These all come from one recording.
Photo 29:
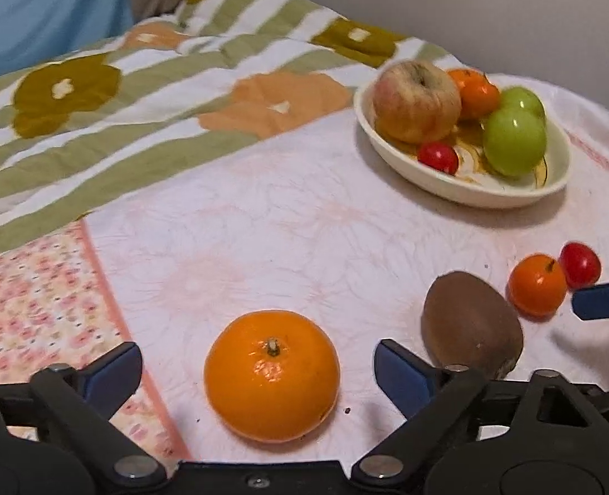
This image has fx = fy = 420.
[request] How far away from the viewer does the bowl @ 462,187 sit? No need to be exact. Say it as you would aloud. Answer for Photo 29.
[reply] Twenty-six centimetres
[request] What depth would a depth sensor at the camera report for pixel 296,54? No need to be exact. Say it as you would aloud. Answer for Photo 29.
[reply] Eighty-one centimetres
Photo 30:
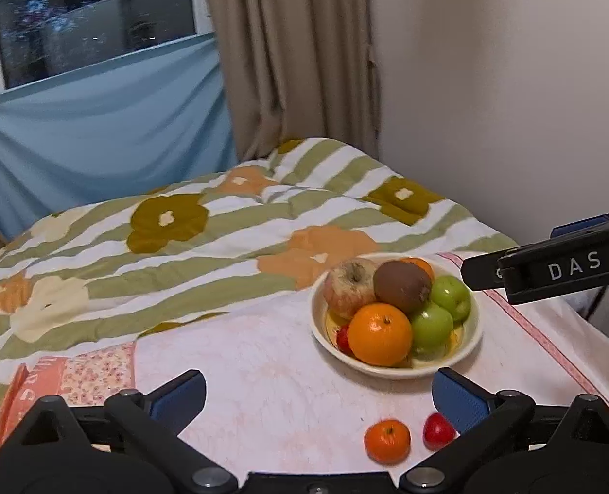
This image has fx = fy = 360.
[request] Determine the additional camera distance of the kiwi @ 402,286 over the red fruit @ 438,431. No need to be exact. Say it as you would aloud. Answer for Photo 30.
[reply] Seven centimetres
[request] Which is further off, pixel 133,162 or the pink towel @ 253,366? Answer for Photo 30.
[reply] Pixel 133,162
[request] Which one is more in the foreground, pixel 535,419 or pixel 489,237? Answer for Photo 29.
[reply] Pixel 535,419
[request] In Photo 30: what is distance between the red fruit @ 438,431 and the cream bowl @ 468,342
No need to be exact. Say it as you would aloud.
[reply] Eleven centimetres
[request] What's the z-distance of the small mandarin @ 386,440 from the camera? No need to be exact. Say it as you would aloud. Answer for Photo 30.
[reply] Twenty-six centimetres
